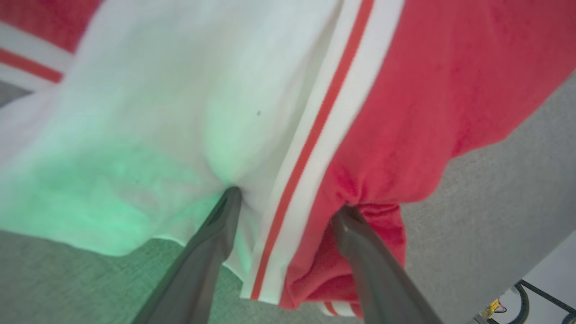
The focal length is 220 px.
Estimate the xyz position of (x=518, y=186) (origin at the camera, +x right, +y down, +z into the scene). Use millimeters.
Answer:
(118, 17, 106)

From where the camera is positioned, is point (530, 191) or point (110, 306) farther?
point (530, 191)

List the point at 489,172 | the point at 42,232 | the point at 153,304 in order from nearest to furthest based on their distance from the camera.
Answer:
1. the point at 153,304
2. the point at 42,232
3. the point at 489,172

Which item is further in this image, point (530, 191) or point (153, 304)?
point (530, 191)

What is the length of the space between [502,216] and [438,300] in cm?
5.7

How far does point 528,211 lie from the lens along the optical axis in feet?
0.371

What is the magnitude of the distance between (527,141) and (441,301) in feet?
0.315

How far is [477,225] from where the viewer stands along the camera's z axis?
10.7 cm

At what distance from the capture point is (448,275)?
11.3 cm

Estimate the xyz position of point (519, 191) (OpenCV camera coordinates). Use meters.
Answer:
(0.119, 0.020, 0.107)

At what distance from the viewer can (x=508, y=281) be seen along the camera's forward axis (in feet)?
0.419

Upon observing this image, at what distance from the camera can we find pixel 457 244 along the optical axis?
108 millimetres

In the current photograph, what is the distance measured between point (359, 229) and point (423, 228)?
48 mm

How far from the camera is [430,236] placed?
10.4cm

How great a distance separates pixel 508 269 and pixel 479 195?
6.8cm

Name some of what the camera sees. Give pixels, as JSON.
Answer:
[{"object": "garment", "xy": [405, 90]}]

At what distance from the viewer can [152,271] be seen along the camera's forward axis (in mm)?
83

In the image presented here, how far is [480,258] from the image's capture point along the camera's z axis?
0.115m
